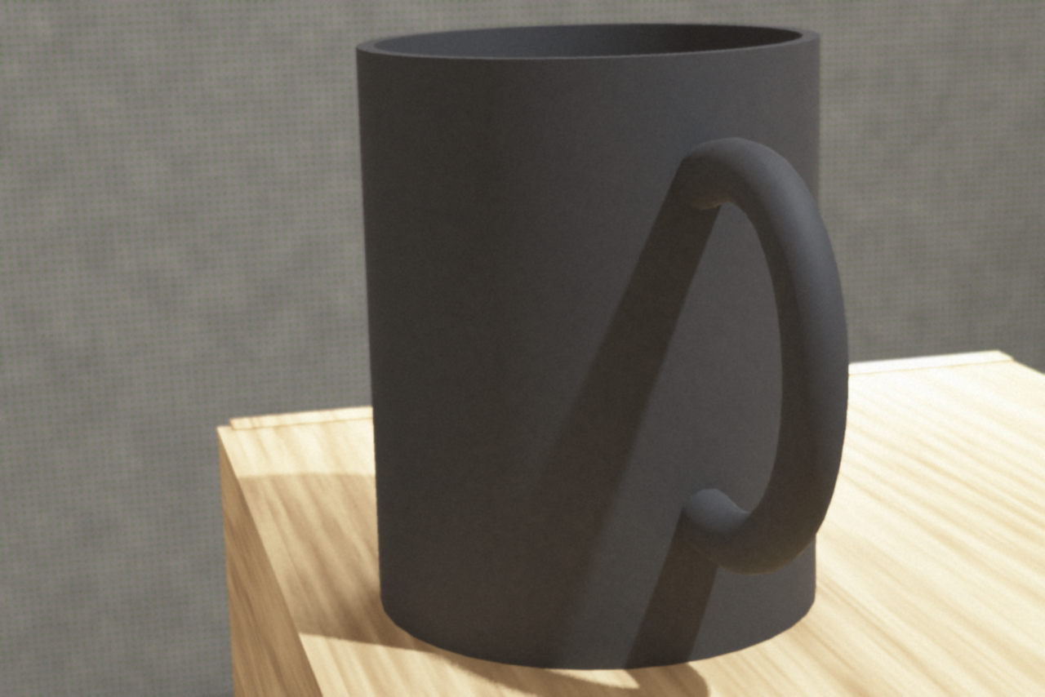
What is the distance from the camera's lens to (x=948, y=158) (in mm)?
3063

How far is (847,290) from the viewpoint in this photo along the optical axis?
3.069 meters

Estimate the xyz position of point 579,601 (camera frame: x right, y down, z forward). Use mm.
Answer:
(9, 42, 324)

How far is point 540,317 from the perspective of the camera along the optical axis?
31.4 cm

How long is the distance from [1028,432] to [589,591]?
17.5 cm

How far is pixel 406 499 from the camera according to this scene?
338mm

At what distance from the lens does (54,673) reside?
2.884 meters

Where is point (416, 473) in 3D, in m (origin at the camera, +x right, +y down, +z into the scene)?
(-0.018, 0.021, 0.334)

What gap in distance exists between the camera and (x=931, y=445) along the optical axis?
45.1 cm

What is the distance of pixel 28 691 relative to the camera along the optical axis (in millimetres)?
2880

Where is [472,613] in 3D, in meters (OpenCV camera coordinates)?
(-0.008, 0.045, 0.331)

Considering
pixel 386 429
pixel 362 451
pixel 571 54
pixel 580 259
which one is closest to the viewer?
pixel 580 259

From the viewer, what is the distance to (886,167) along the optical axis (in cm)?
304.1

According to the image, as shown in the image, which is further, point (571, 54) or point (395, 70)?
point (571, 54)

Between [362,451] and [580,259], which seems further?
[362,451]

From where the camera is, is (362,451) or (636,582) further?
(362,451)

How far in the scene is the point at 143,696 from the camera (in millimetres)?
2925

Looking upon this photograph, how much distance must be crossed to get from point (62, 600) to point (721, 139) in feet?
8.780

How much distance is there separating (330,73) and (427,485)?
8.242 feet

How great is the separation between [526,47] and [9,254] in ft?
8.098

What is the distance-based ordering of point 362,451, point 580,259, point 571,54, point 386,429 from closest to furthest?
point 580,259, point 386,429, point 571,54, point 362,451

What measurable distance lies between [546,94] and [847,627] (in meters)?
0.109

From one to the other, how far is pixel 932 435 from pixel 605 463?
16.3cm
